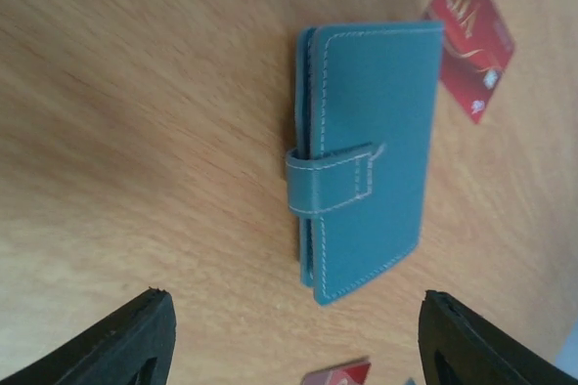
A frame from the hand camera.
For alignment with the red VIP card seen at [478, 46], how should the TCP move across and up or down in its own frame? right 9.7 cm, up 4.5 cm
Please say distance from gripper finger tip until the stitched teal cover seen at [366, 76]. 8.0 cm
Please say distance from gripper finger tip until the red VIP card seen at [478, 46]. 18.1 cm
